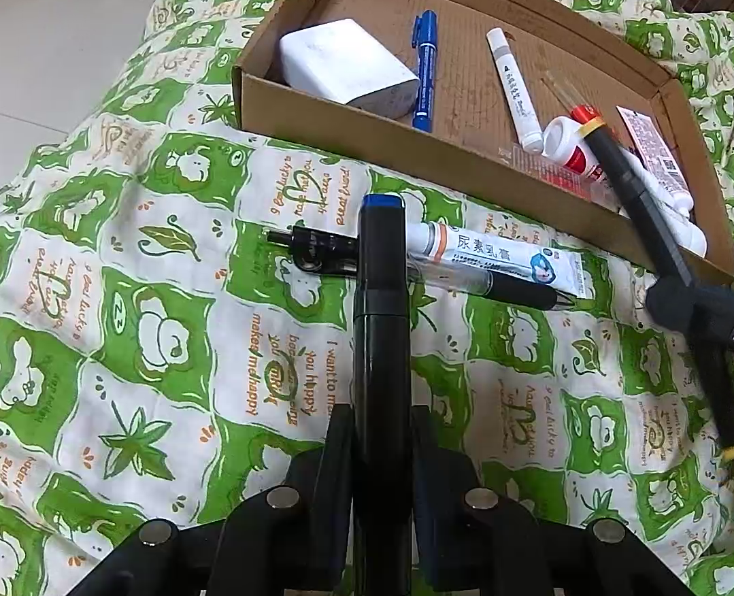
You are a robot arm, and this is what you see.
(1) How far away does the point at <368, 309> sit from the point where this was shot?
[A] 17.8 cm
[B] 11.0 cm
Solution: [B] 11.0 cm
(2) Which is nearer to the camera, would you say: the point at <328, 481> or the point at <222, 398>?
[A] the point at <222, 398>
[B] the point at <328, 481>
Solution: [B] the point at <328, 481>
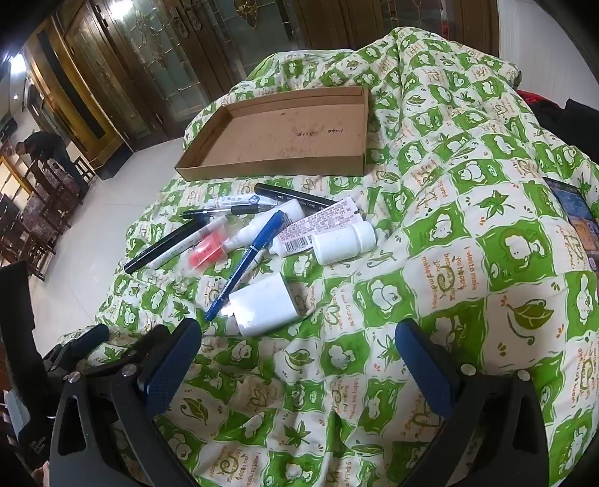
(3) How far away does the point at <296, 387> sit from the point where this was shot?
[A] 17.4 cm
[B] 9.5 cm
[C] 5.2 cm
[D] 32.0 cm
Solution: [A] 17.4 cm
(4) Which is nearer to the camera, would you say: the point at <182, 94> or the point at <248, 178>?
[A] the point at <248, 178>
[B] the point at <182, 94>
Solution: [A] the point at <248, 178>
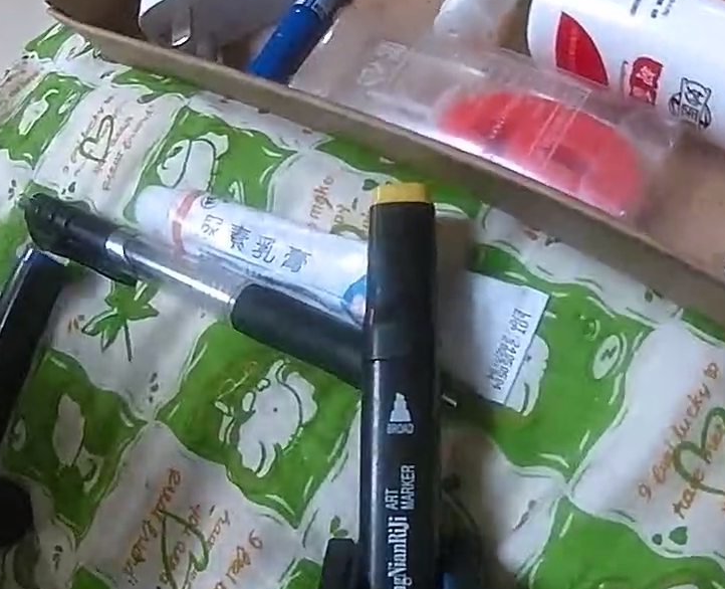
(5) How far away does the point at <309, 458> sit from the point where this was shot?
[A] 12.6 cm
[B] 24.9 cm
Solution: [A] 12.6 cm
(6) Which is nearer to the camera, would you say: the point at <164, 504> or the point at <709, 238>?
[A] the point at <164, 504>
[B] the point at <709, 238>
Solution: [B] the point at <709, 238>
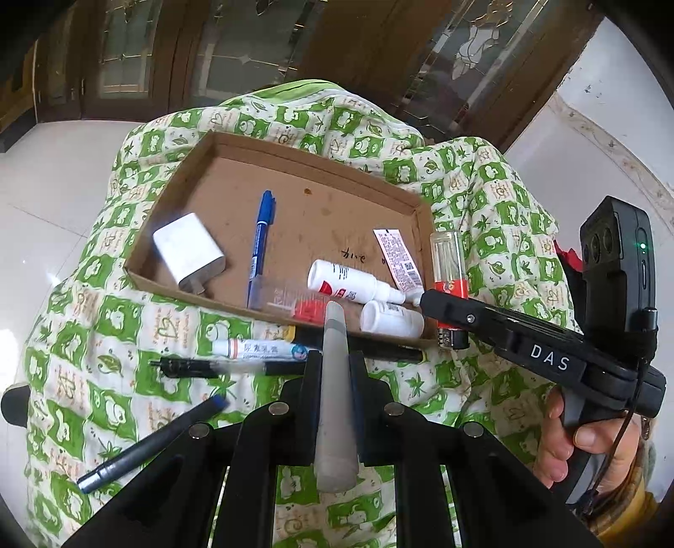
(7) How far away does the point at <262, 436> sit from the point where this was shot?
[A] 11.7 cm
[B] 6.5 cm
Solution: [B] 6.5 cm
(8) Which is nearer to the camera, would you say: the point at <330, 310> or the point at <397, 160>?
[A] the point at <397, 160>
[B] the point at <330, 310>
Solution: [B] the point at <330, 310>
